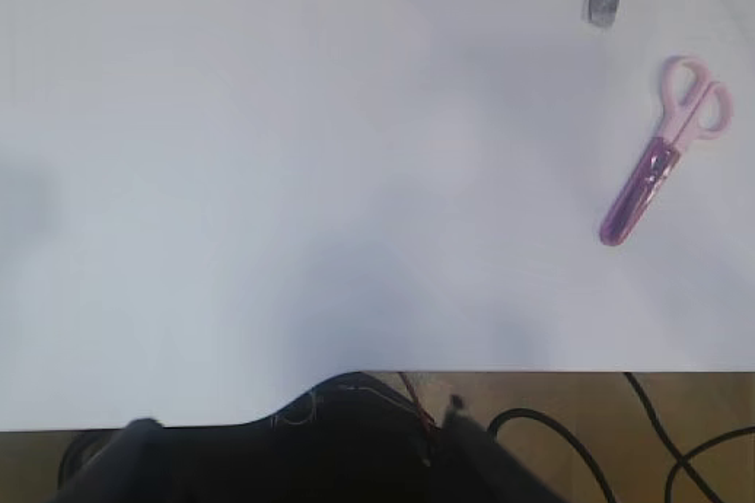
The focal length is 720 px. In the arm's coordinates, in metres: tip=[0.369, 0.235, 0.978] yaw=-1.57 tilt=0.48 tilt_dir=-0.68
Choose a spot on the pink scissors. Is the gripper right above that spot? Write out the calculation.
Pink scissors: at (678, 129)
Spot straight below the gripper: (149, 348)
Error right in the picture ≈ 0.300 m
Error up in the picture ≈ 0.119 m
Picture right, in the arm's axes = (cos(yaw), sin(yaw)) = (cos(-1.57), sin(-1.57)) = (0.001, -1.000)
Picture up, in the arm's axes = (-sin(yaw), cos(yaw)) = (1.000, 0.001)
Move = error right × picture right + error up × picture up = 0.300 × (0.001, -1.000) + 0.119 × (1.000, 0.001) = (0.119, -0.300) m
Target = tip + move = (0.369, 0.235) + (0.119, -0.300) = (0.488, -0.065) m
Distance to move = √(0.119² + (-0.300)²) = 0.323 m
Lined up (within 0.02 m)? 0.323 ≥ 0.02, so no
